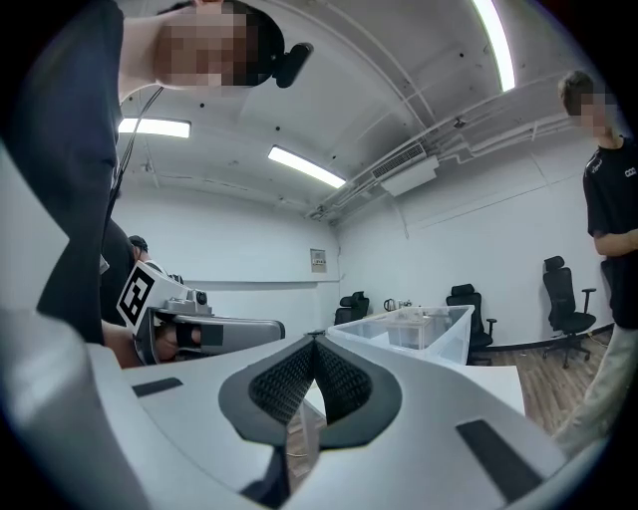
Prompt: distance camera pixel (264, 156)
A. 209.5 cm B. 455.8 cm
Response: A

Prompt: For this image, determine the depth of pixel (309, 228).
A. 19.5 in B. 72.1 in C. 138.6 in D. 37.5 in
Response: C

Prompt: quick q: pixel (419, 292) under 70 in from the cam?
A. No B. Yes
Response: A

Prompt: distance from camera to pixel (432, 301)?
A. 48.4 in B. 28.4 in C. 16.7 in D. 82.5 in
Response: D

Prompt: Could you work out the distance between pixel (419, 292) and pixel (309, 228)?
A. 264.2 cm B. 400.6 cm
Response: A

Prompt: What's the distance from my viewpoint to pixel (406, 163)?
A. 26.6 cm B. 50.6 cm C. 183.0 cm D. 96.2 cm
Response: C

